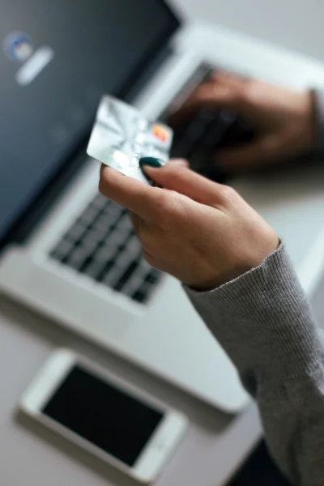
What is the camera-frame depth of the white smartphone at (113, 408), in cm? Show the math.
Edge pixels: (35, 376), (171, 455)
Real span across the view ~ 14.2 cm
Span in the image = sqrt((171 - 35)**2 + (455 - 376)**2) = 157 px
Focal length ~ 550 px
Depth = focal length * real span / span in the image = 550 * 14.2 / 157 = 49.7 cm
